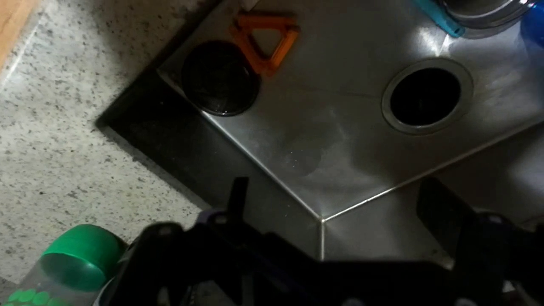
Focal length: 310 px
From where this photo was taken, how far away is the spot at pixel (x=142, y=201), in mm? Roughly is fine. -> 382
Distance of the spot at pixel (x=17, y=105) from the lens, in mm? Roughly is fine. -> 315
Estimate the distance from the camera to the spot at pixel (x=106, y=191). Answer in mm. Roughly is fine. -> 378
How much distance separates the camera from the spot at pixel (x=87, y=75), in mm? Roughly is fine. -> 284
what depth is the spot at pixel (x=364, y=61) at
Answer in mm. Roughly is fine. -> 412
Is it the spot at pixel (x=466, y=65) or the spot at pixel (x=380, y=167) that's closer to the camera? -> spot at pixel (x=466, y=65)
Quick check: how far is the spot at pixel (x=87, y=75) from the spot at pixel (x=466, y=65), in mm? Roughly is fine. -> 434
